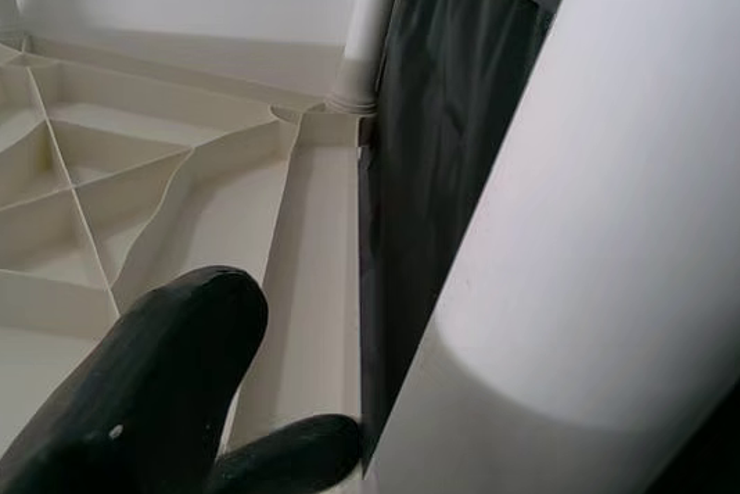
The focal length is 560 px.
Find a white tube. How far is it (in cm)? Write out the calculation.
Position in the image: (354, 93)
Edge pixels: (355, 2), (391, 9)
Span in the image = √((391 − 355)² + (9 − 2)²) = 37 px
True span ≈ 3.3 cm
Distance from the camera = focal length × true span / span in the image = 560 × 3.3 / 37 = 49.9 cm
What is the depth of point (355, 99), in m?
0.51
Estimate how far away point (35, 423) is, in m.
0.07
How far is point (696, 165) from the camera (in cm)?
7.4
